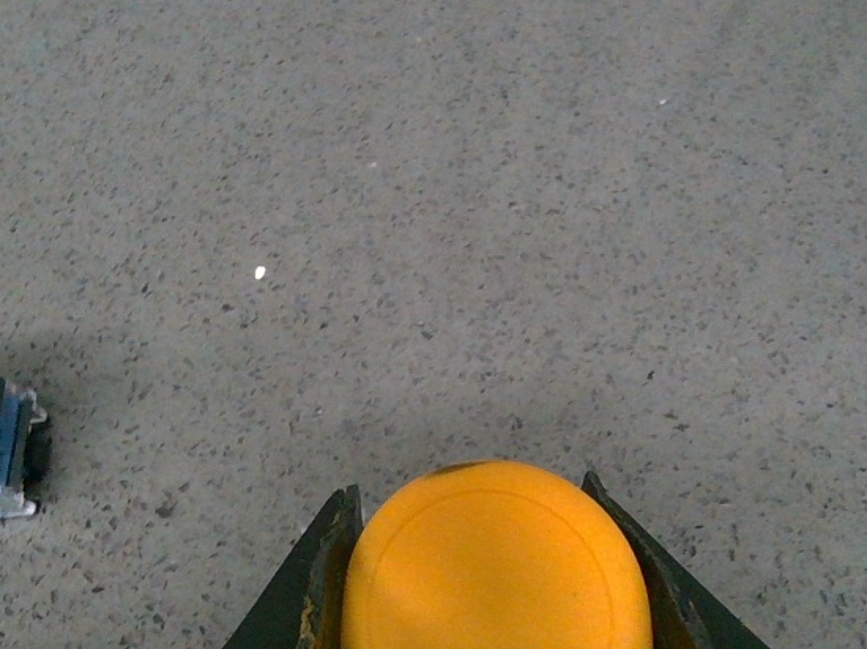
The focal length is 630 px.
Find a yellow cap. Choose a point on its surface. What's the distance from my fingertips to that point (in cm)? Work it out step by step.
Where the fingertips would meet: pixel (456, 502), depth: about 10.2 cm
Yellow cap: pixel (498, 613), depth: about 7.2 cm
Ahead = object depth - fingertip depth = 7.2 - 10.2 = -3.0 cm
Right of the fingertips: about 0.2 cm
Down from the fingertips: about 0.7 cm
Distance = sqrt(ahead^2 + right^2 + down^2) = sqrt((-3.0)^2 + 0.2^2 + 0.7^2) = 3.1 cm
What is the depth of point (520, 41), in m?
0.28
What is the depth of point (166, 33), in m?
0.27
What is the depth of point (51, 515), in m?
0.16
